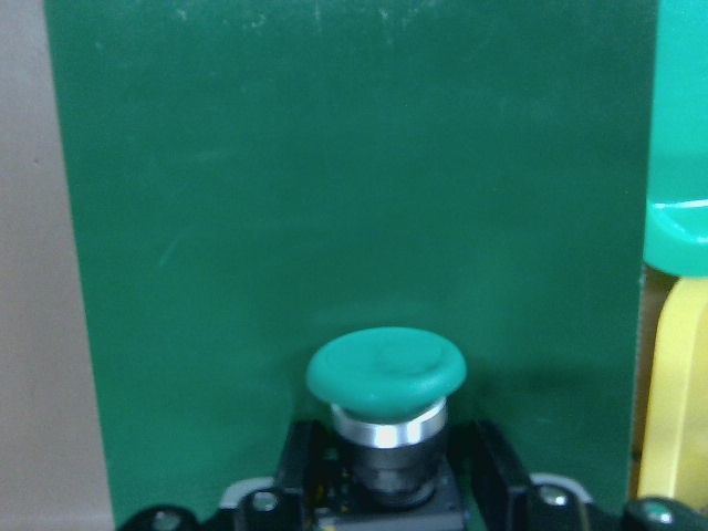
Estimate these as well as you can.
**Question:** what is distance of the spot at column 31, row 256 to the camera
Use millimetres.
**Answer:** Approx. 202 millimetres.

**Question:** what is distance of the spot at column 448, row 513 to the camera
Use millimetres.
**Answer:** Approx. 120 millimetres.

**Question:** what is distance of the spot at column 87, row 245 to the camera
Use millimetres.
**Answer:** Approx. 128 millimetres.

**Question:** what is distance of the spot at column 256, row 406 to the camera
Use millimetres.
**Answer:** Approx. 139 millimetres.

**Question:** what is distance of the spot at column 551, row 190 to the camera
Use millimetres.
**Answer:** Approx. 132 millimetres.

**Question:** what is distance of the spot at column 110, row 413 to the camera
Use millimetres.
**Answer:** Approx. 137 millimetres.

